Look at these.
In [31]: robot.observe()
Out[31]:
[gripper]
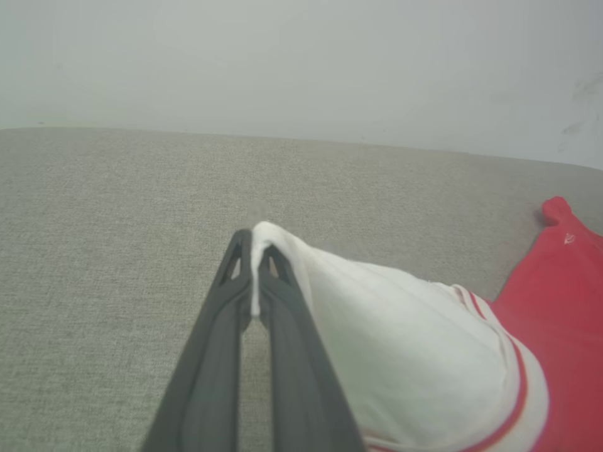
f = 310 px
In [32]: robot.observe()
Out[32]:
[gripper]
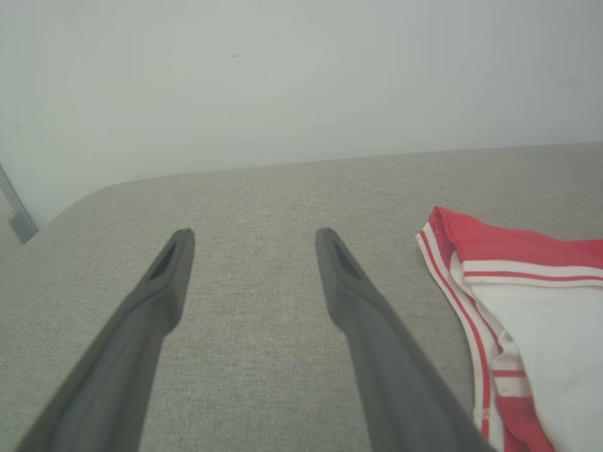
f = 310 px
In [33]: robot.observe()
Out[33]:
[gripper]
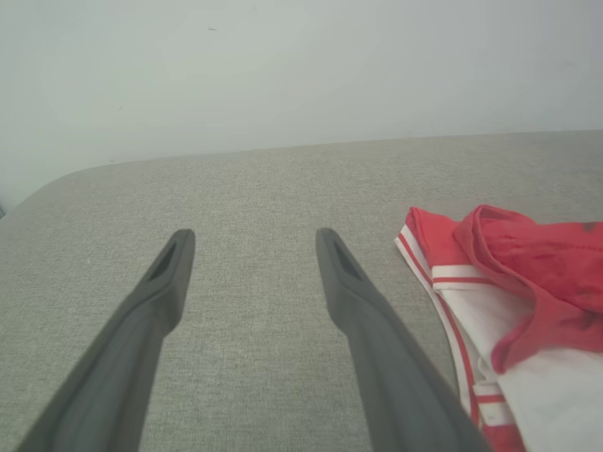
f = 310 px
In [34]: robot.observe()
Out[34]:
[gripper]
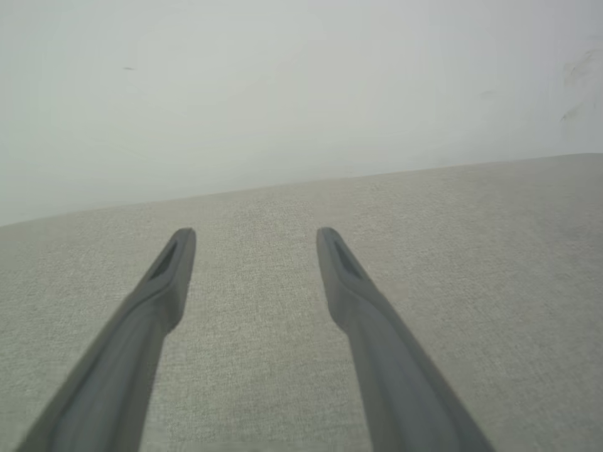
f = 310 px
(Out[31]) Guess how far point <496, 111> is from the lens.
Estimated at 26.3 inches.

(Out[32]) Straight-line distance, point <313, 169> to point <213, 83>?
Best guess: 11.6 inches.

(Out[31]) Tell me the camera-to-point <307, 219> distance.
Its depth is about 11.2 inches.

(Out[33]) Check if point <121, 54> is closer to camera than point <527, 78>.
yes

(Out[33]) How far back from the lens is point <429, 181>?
13.8 inches, roughly.

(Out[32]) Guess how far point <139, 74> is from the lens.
Estimated at 22.3 inches.

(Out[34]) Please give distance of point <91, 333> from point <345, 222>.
Best guess: 10.0 inches.

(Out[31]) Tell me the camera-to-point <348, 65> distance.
22.0 inches from the camera.

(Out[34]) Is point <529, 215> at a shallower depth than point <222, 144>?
yes

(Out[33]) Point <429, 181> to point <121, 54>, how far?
Somewhere around 22.2 inches.

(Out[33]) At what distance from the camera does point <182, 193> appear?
It's about 13.8 inches away.

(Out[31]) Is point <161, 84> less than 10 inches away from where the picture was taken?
no

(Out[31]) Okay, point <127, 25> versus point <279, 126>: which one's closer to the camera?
That would be point <127, 25>.

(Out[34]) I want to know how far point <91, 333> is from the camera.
It's about 8.5 inches away.

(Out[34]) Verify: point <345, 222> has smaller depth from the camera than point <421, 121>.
yes

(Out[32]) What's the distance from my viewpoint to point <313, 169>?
The depth is 18.8 inches.

